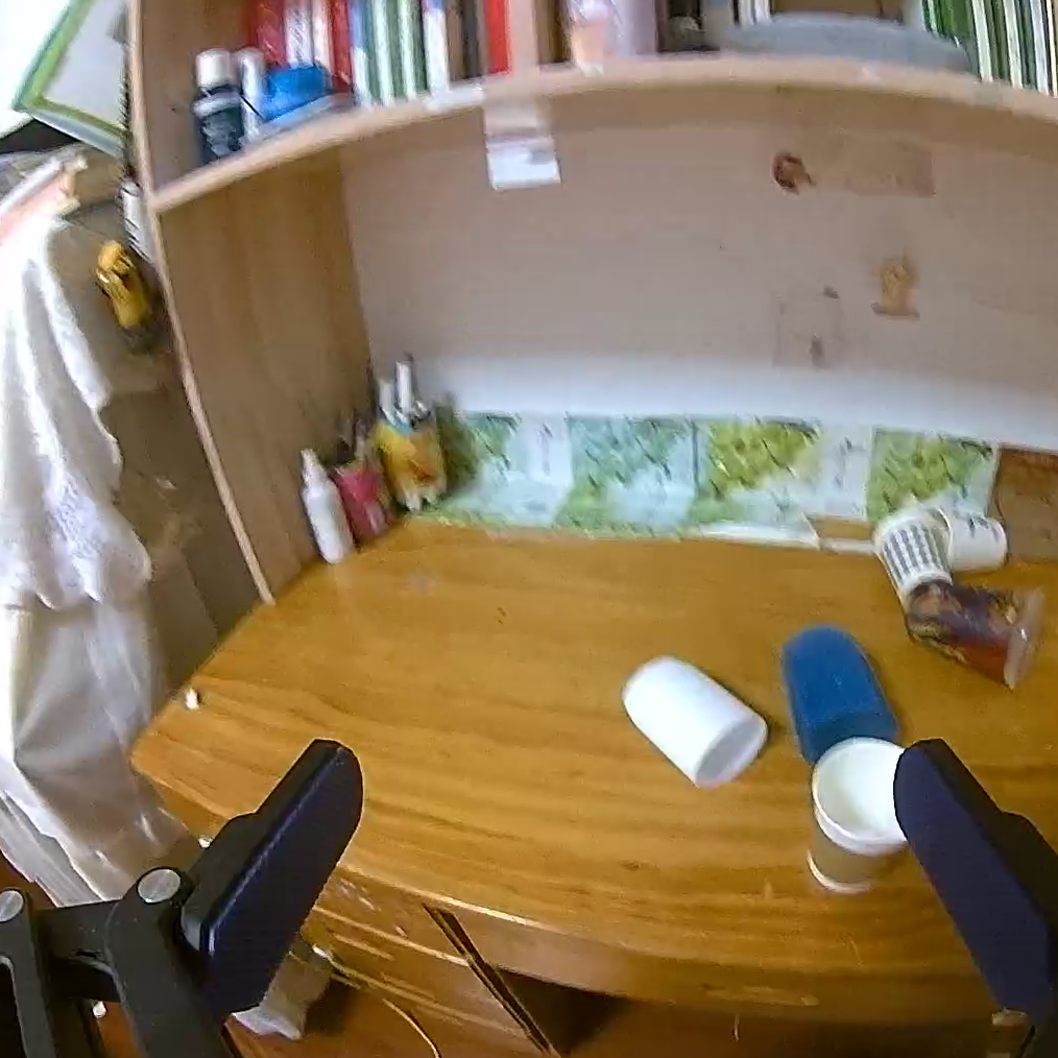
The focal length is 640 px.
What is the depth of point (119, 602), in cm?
52.7
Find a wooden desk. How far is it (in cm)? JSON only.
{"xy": [463, 679], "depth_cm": 55.2}
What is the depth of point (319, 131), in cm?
35.3
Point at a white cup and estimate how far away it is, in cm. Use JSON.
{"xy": [692, 721], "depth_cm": 43.1}
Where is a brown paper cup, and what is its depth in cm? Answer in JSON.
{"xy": [855, 808], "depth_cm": 33.0}
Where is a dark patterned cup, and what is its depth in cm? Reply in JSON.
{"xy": [972, 629], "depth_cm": 47.7}
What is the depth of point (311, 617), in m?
0.638
